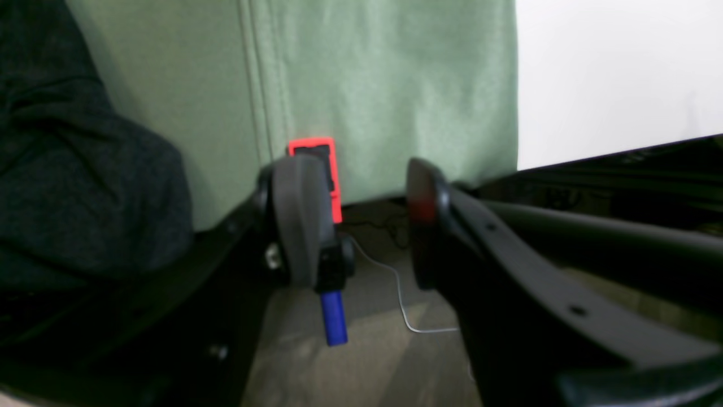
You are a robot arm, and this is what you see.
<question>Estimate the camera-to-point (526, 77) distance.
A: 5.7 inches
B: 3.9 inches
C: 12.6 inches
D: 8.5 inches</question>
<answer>D</answer>
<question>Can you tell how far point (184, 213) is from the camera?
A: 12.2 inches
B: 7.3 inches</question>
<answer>B</answer>
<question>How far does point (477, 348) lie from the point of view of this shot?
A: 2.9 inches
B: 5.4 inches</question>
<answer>A</answer>
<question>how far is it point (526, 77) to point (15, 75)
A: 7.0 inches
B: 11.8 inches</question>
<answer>B</answer>
